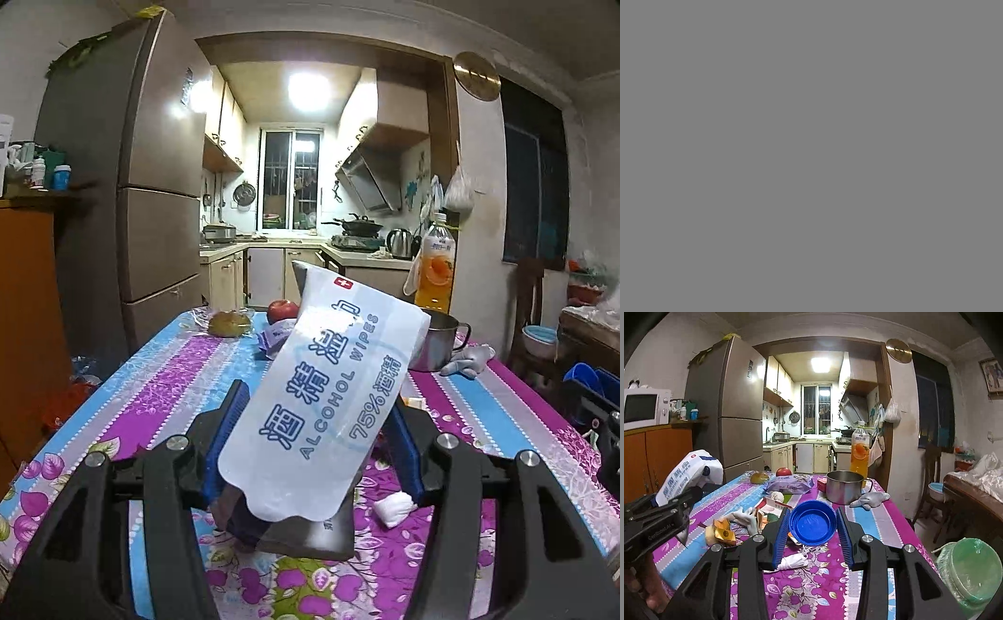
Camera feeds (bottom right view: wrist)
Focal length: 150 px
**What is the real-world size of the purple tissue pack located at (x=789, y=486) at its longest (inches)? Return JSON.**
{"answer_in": 7.6}

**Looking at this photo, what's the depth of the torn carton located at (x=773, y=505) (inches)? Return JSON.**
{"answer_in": 16.7}

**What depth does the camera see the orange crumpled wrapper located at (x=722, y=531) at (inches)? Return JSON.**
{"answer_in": 10.0}

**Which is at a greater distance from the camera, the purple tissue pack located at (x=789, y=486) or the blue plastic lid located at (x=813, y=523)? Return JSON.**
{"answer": "purple tissue pack"}

